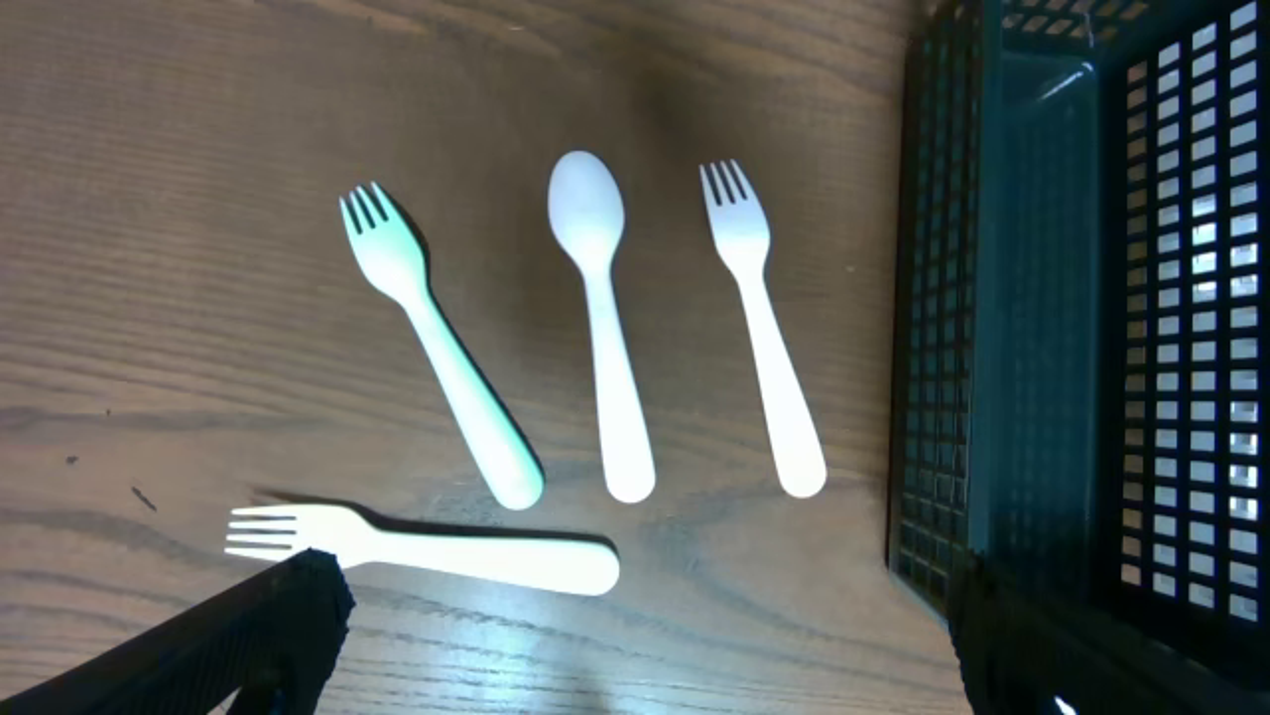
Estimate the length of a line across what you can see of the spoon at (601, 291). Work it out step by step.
Real span ≈ 16.0 cm
Edges: (574, 151), (643, 498)
Span in the image = √((643 - 574)² + (498 - 151)²) = 354 px
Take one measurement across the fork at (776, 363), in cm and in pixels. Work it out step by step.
Real span ≈ 15.8 cm
Edges: (722, 164), (812, 494)
Span in the image = √((812 - 722)² + (494 - 164)²) = 342 px
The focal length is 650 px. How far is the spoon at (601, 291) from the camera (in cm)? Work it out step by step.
Depth = focal length × real span / span in the image = 650 × 16.0 / 354 = 29.4 cm
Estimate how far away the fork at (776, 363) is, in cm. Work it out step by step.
Depth = focal length × real span / span in the image = 650 × 15.8 / 342 = 30.0 cm
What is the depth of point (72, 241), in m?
0.273
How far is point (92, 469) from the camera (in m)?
0.268
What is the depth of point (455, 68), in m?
0.294
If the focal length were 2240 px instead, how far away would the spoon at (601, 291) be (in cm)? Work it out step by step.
Depth = focal length × real span / span in the image = 2240 × 16.0 / 354 = 101.2 cm
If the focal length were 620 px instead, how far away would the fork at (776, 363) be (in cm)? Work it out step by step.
Depth = focal length × real span / span in the image = 620 × 15.8 / 342 = 28.6 cm
